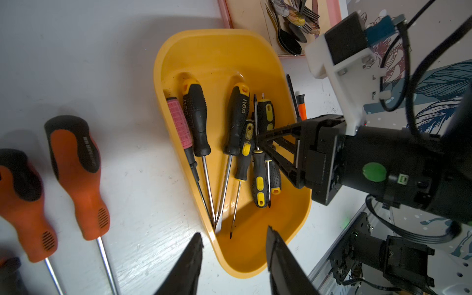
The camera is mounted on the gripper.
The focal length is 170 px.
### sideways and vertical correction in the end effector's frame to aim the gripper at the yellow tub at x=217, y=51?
left 2.1 cm; up 9.2 cm

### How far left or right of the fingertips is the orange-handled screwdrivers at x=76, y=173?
left 12.6 cm

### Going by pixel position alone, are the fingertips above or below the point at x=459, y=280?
above

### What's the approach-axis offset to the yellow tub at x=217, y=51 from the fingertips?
16.0 cm

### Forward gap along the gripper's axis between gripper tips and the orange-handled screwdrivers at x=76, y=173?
4.5 cm

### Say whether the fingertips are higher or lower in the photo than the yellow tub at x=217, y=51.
lower

